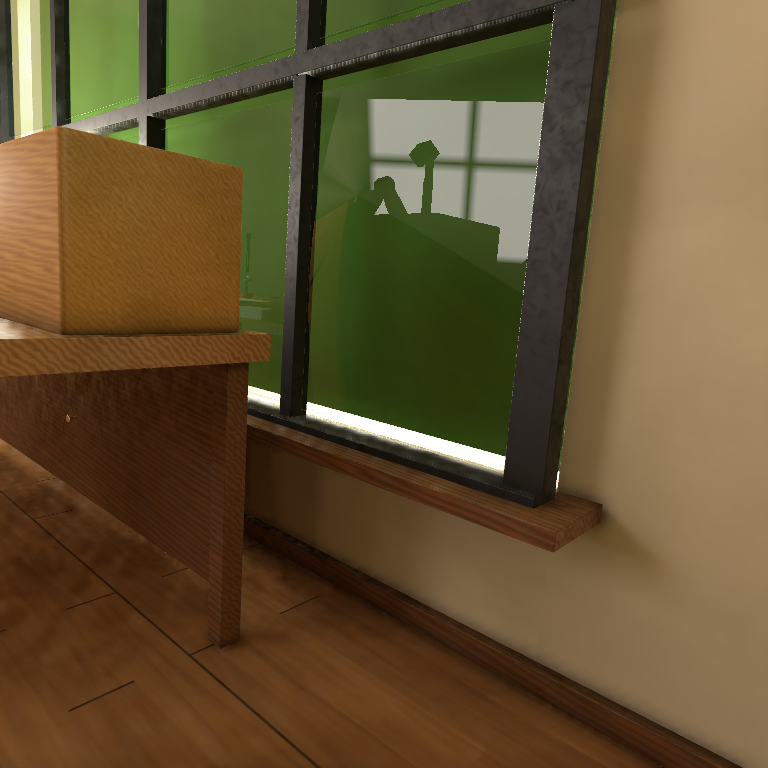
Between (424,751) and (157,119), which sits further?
(157,119)

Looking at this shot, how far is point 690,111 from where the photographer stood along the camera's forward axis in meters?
1.032

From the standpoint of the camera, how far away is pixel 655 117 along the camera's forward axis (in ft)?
3.510

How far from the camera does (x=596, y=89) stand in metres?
1.048

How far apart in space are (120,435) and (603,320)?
137.4 centimetres

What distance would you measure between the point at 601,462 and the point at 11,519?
189.0 centimetres

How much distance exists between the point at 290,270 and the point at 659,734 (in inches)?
52.69

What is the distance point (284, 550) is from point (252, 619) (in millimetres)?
355

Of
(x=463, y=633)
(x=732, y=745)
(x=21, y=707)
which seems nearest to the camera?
(x=732, y=745)

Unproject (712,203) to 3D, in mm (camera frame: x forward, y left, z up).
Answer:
(1020, -567, 312)

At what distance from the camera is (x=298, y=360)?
1.645 metres

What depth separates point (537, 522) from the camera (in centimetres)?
107.2

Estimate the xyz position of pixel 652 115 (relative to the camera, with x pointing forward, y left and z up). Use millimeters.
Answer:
(1073, -488, 488)

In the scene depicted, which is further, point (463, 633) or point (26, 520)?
point (26, 520)

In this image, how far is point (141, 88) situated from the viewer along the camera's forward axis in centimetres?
204.1

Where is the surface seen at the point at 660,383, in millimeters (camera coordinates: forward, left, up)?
(1100, -515, 1)

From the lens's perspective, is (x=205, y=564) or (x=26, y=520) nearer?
(x=205, y=564)

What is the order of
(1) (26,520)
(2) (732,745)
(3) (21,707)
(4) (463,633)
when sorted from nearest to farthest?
1. (2) (732,745)
2. (3) (21,707)
3. (4) (463,633)
4. (1) (26,520)

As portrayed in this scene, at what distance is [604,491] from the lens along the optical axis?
1187mm

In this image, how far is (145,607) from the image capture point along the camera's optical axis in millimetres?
1527

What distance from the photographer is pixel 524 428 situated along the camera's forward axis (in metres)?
1.172

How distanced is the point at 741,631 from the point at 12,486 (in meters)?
2.397

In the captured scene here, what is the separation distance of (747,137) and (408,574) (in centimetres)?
120.4
